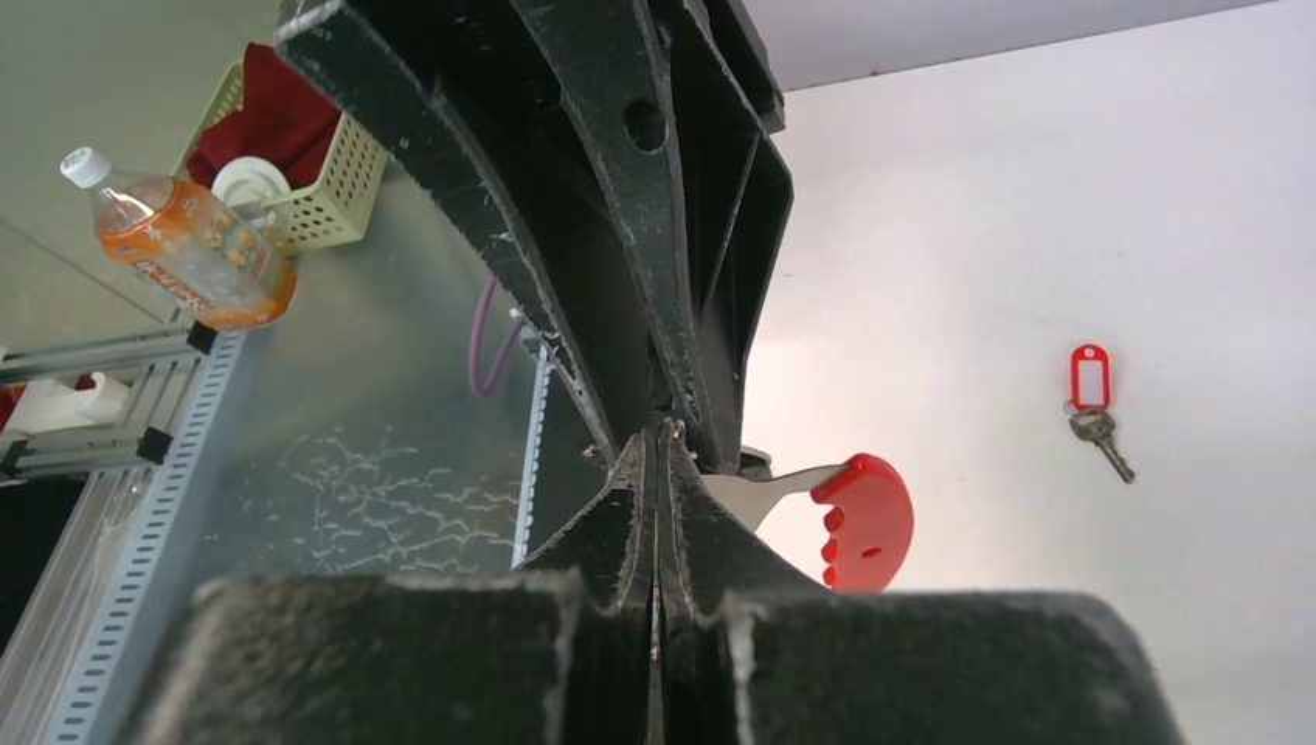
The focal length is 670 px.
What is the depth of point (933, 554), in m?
0.428
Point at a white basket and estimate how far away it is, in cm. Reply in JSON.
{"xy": [322, 213], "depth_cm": 66.8}
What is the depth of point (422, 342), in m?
0.615
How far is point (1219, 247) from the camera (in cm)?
48.0
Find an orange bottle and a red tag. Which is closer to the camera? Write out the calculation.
Orange bottle: pixel (171, 233), depth ≈ 56.6 cm
Red tag: pixel (1090, 360), depth ≈ 45.1 cm
Comparison: 45.1 < 56.6
Closer: red tag
